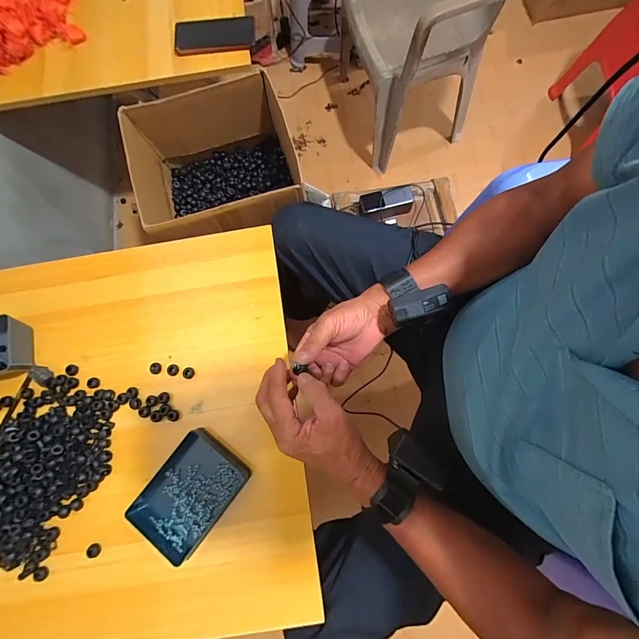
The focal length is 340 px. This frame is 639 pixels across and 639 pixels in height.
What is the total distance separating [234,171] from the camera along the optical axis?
2.647ft

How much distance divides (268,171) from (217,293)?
0.375 m

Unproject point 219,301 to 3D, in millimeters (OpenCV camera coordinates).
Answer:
(-167, -31, 575)

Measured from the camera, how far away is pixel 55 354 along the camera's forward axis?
0.563m

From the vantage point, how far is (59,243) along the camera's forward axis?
960mm

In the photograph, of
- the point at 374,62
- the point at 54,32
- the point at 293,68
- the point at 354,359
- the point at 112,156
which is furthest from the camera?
the point at 293,68

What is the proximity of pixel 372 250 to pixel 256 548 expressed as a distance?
1.550 feet

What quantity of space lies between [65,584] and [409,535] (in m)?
0.506

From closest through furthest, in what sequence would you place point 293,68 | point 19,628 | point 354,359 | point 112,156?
point 354,359 < point 19,628 < point 112,156 < point 293,68

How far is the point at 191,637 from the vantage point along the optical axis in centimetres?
46.7

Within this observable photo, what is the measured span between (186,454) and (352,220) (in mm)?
451

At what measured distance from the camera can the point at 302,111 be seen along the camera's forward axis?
124.3 centimetres

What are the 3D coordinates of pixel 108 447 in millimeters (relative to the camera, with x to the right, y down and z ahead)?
(-323, 195, 523)

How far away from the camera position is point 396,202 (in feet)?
2.800

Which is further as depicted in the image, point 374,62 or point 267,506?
point 374,62

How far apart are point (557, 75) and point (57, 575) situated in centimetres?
197.5

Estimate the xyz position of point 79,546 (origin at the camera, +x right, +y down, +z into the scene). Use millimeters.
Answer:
(-350, 331, 499)

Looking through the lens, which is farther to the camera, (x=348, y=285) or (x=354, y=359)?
(x=348, y=285)

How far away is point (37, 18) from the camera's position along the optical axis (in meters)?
0.689

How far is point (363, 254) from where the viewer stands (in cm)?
54.3

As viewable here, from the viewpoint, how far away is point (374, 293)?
0.428m

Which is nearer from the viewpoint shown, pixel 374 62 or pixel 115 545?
pixel 115 545

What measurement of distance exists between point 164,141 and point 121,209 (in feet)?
1.966
